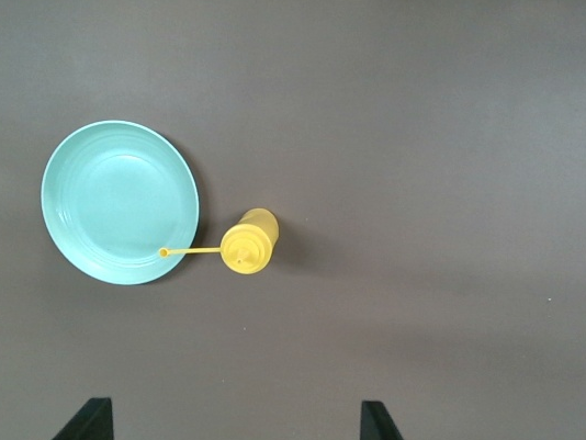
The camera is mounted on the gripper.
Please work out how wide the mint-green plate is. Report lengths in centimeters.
I'd estimate 19.6cm.

